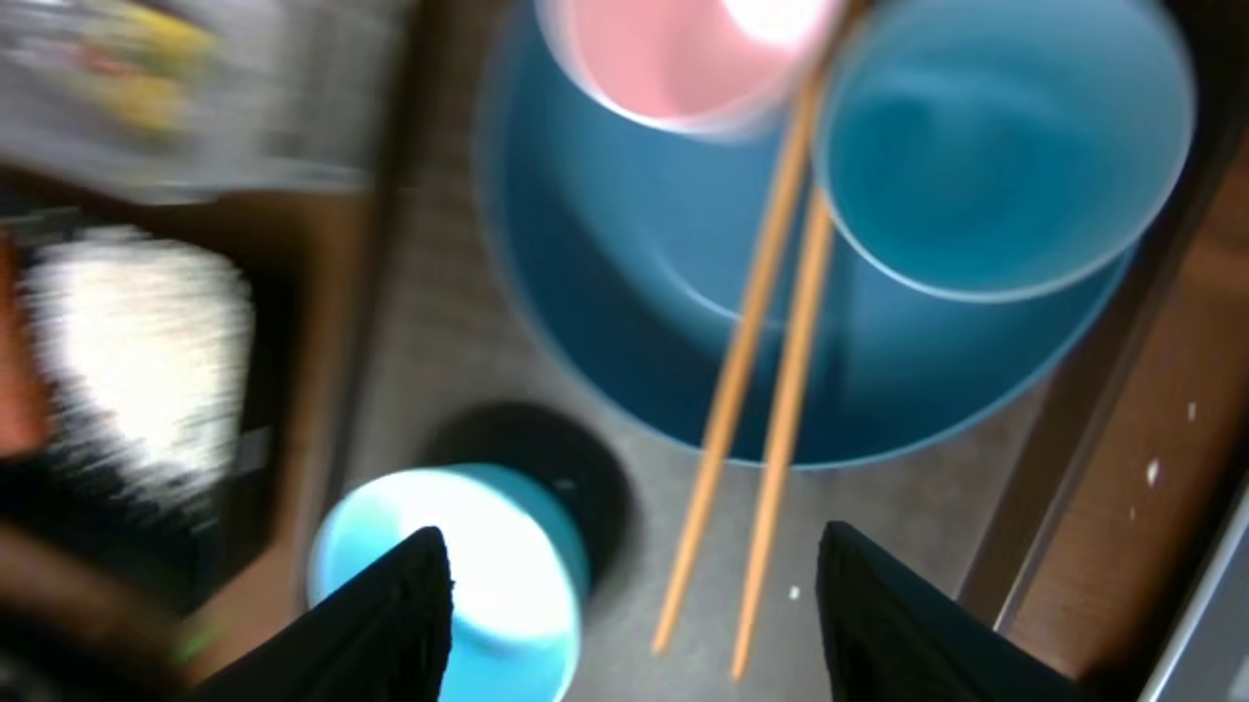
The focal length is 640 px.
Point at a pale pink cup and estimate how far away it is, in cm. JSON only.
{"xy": [691, 65], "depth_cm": 16.9}
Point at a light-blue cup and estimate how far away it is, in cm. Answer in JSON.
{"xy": [1004, 137], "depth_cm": 20.6}
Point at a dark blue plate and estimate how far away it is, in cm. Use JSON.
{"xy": [621, 203], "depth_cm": 24.8}
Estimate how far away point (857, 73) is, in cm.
20.1
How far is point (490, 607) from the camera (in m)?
0.30
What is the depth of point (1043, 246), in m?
0.18
